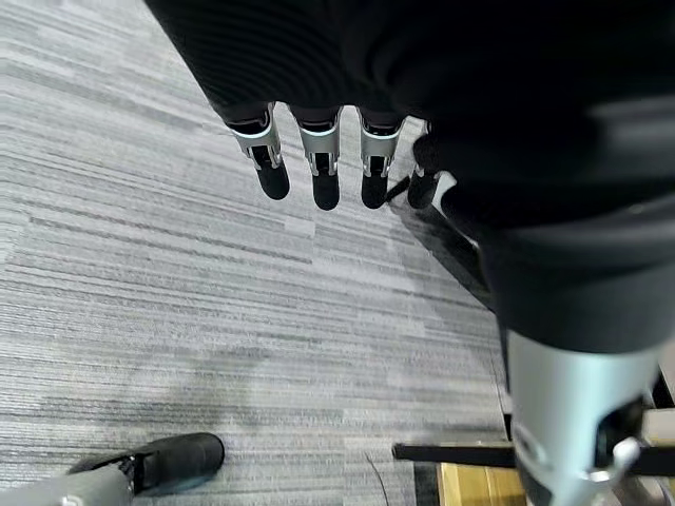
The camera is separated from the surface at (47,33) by 0.659 meters.
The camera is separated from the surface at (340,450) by 0.547 meters.
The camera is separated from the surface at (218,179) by 0.672 meters.
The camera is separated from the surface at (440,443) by 0.616 meters.
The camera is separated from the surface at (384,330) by 0.674 meters.
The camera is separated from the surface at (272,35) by 0.070 meters.
